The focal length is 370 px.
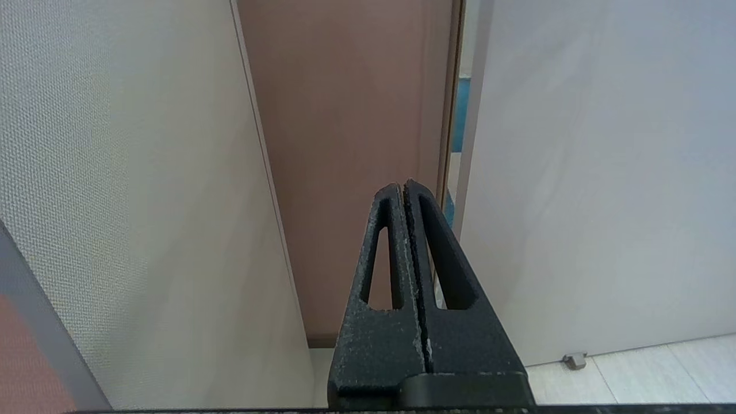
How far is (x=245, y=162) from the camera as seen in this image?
18.19 inches

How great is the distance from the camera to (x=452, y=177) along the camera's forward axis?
595 mm

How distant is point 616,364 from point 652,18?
73.5 cm

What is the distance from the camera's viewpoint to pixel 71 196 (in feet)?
0.606

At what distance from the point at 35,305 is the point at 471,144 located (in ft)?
1.583

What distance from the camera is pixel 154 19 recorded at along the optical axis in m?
0.265

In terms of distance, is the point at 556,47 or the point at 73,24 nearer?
the point at 73,24

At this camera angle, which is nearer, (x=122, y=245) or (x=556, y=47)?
(x=122, y=245)

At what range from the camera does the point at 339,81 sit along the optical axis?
0.603m

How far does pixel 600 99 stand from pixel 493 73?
0.152 meters

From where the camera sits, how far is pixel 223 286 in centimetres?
37.7

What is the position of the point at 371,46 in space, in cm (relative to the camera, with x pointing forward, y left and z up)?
(57.5, -0.5, 25.1)

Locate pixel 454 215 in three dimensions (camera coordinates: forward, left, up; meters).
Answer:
(0.599, -0.139, -0.008)

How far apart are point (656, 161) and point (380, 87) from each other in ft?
1.414

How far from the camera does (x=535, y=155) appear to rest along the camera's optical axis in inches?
21.00

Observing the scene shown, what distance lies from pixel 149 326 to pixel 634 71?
23.09 inches

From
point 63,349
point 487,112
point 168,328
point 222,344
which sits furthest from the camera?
point 487,112

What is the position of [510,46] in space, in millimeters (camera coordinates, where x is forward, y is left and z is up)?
(449, -172, 198)

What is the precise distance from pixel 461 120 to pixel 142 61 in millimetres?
410

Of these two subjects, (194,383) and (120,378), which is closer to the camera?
(120,378)

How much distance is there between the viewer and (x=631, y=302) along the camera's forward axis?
0.748 meters

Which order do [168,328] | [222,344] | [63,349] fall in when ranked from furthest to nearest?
[222,344] → [168,328] → [63,349]

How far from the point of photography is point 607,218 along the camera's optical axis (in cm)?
60.7
